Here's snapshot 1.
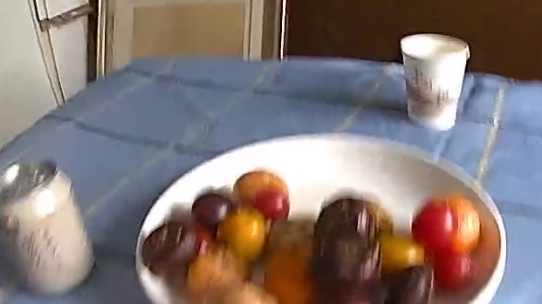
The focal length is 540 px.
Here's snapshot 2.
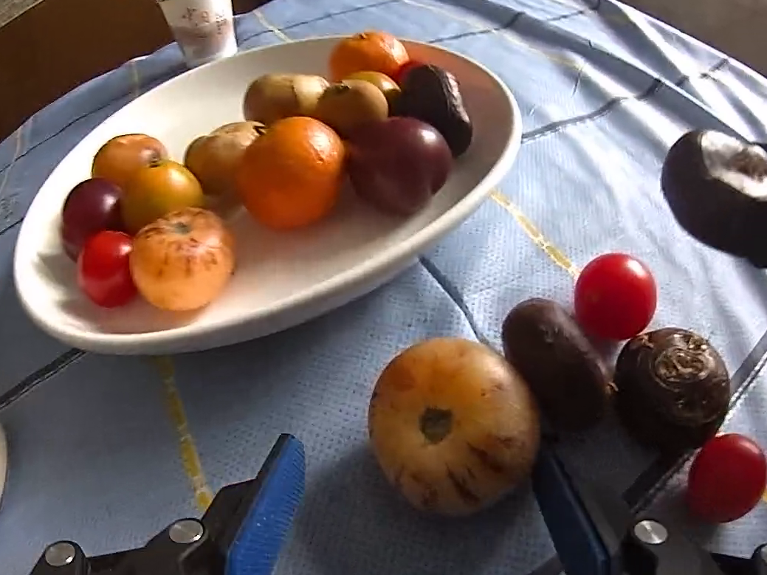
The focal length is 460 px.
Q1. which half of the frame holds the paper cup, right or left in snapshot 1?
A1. Right.

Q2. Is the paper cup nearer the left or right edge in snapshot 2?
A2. Left.

